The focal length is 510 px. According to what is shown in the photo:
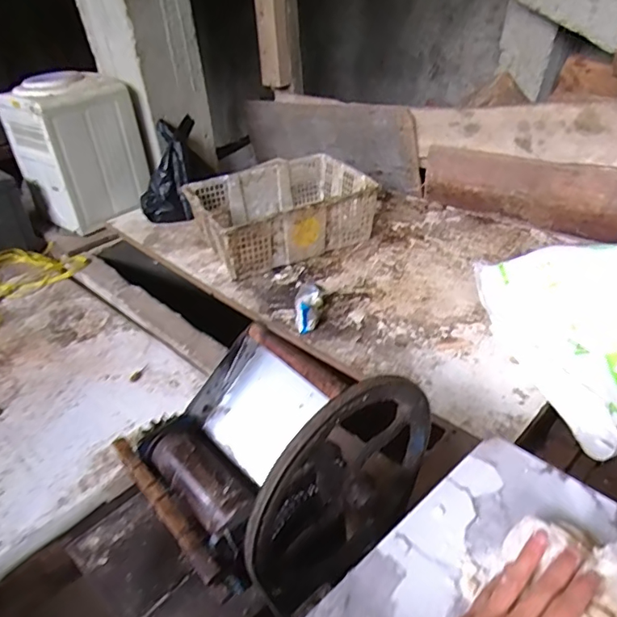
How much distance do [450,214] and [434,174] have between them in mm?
160

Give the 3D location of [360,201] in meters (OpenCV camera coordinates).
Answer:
(0.141, -0.289, 1.375)

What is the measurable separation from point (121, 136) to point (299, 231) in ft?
2.347

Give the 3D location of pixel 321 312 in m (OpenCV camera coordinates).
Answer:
(0.030, 0.010, 1.153)

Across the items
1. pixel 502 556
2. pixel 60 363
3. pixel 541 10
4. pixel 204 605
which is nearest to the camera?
pixel 502 556

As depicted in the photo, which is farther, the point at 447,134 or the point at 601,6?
the point at 601,6

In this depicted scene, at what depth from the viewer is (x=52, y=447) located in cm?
92.7

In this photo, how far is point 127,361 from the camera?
1.113 meters

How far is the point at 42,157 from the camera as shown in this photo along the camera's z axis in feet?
5.017

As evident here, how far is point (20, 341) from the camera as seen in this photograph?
1.201m

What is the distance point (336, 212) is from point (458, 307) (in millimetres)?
414

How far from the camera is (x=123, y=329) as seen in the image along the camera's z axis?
4.048 ft

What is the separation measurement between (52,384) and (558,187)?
1.360 metres

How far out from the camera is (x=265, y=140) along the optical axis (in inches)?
81.46

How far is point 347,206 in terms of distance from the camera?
1354 millimetres

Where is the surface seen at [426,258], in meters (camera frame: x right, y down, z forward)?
(0.315, -0.135, 1.356)

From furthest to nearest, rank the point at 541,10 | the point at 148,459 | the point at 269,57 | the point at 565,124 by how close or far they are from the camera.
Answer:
1. the point at 541,10
2. the point at 269,57
3. the point at 565,124
4. the point at 148,459

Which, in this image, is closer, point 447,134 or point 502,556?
point 502,556

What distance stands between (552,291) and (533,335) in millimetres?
89

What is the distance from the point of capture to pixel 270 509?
0.451 m

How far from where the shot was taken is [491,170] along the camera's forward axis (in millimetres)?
1495

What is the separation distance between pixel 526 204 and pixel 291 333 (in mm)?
827
